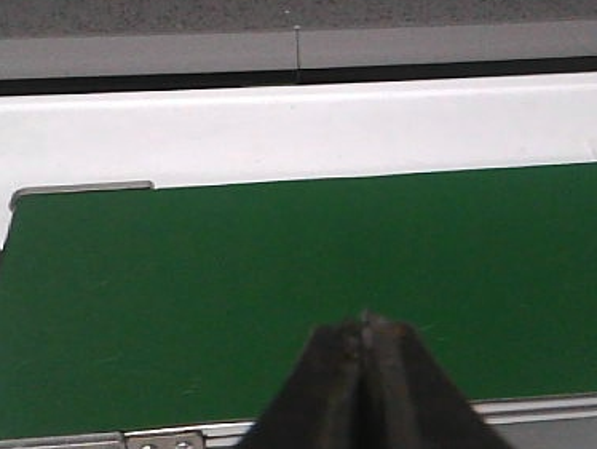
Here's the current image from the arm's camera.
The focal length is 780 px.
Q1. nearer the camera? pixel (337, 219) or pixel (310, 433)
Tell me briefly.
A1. Of pixel (337, 219) and pixel (310, 433), the one in front from the camera's view is pixel (310, 433).

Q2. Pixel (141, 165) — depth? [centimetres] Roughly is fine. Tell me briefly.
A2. The z-distance from the camera to pixel (141, 165) is 56 cm.

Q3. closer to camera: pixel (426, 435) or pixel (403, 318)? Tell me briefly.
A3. Of pixel (426, 435) and pixel (403, 318), the shallower in depth is pixel (426, 435).

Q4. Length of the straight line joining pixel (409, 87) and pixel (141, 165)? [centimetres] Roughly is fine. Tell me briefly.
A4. The vector from pixel (409, 87) to pixel (141, 165) has a length of 21 cm.

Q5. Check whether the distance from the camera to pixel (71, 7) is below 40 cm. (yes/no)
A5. no

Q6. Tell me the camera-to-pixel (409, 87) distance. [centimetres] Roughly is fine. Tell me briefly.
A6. Along the camera's viewing axis, pixel (409, 87) is 61 cm out.

